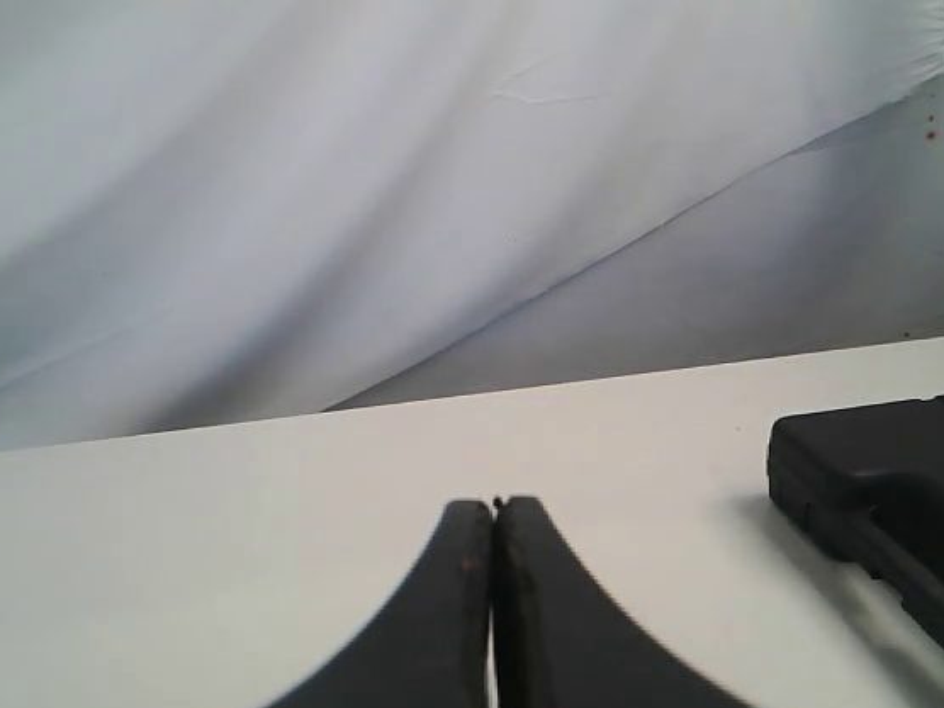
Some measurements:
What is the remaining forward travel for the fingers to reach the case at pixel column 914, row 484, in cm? About 29.5 cm, forward only.
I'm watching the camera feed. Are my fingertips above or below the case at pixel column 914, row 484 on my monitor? In the frame, the fingertips are below the case at pixel column 914, row 484.
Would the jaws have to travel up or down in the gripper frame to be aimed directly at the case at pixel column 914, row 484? Move the gripper down.
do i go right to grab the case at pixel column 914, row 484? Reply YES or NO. YES.
